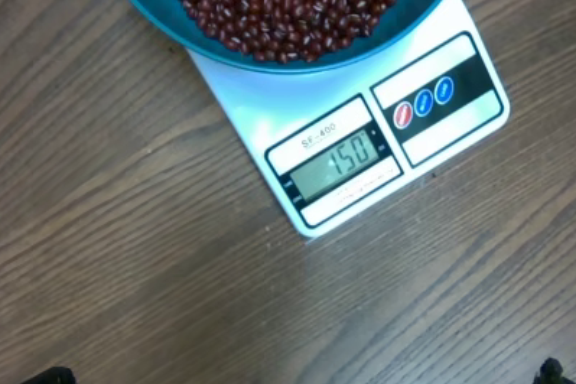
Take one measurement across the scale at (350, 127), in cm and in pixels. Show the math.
Physical size ≈ 15.3 cm
Edge pixels: (248, 149), (470, 16)
Apparent size = √((470 − 248)² + (149 − 16)²) = 259 px
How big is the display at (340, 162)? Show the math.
Physical size ≈ 5.4 cm
Edge pixels: (297, 189), (372, 143)
Apparent size = √((372 − 297)² + (189 − 143)²) = 88 px
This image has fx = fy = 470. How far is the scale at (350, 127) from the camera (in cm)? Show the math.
Depth = focal length × physical size / apparent size = 470 × 15.3 / 259 = 27.8 cm
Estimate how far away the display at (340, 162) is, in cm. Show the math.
Depth = focal length × physical size / apparent size = 470 × 5.4 / 88 = 28.8 cm
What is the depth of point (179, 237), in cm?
30.0
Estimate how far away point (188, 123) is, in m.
0.29
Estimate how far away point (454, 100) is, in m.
0.28
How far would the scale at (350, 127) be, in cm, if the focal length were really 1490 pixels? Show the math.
Depth = focal length × physical size / apparent size = 1490 × 15.3 / 259 = 88.0 cm
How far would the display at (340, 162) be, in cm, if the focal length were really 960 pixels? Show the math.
Depth = focal length × physical size / apparent size = 960 × 5.4 / 88 = 58.9 cm
